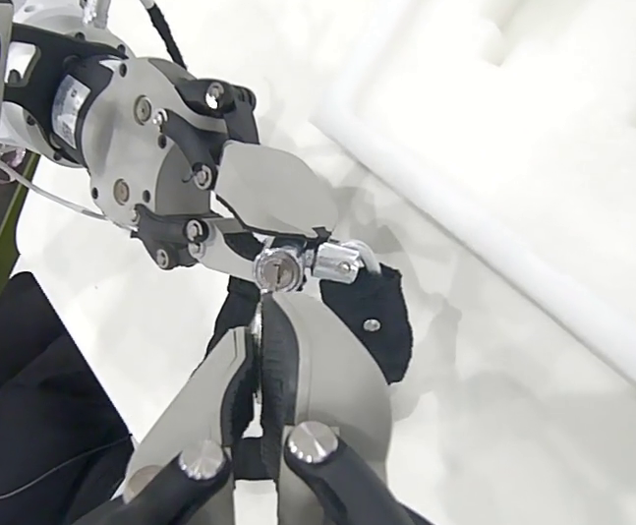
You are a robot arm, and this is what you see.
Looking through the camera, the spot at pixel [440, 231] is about 27.8 centimeters away.
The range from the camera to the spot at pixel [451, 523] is 24.7 centimeters.
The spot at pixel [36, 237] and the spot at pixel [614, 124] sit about 54.2 centimeters from each other.
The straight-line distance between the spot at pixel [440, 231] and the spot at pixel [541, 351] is 8.4 centimeters.
